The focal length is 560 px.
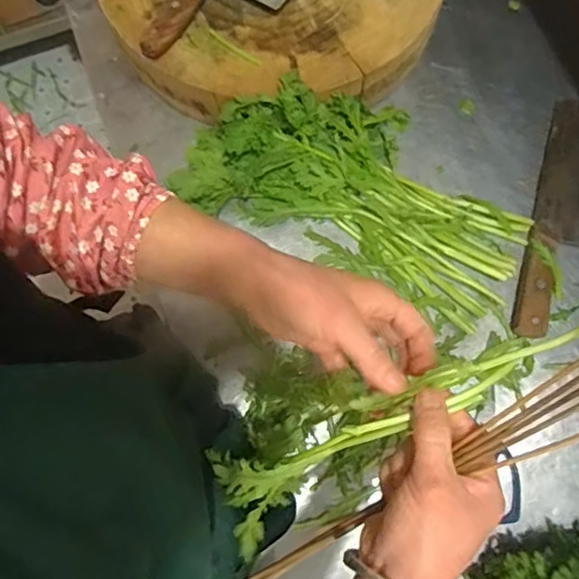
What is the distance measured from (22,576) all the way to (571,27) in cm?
83.2

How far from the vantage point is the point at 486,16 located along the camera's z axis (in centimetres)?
67.0

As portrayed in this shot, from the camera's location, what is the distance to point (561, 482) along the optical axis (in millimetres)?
576

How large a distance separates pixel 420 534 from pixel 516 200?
1.385 feet

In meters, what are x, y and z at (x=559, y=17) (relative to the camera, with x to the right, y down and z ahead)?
(0.363, -0.369, 0.729)

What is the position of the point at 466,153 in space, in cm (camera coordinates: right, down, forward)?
(20.4, -16.1, 63.9)

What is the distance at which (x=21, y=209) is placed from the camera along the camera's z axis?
1.218 feet

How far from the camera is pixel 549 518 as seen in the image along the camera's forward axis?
0.569 metres

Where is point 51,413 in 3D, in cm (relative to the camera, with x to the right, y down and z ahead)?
(-10.4, 5.3, 25.0)

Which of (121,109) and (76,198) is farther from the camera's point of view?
(121,109)

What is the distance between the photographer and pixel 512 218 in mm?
612

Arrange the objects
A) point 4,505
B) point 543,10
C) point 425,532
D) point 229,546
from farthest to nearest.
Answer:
point 543,10 → point 229,546 → point 425,532 → point 4,505

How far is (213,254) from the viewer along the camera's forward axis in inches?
14.84

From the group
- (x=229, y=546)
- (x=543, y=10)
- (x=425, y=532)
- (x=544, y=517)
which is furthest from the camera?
(x=543, y=10)

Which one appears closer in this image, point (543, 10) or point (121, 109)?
point (121, 109)

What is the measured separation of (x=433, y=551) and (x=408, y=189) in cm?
40.1

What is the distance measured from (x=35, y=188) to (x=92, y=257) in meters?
0.058

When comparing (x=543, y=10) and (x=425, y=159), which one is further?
(x=543, y=10)

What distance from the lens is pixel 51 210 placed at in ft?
1.205

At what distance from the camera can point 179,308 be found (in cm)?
61.4

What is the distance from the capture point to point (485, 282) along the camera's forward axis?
1.992ft

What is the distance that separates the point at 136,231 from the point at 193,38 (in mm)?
318

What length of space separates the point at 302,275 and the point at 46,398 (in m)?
0.180
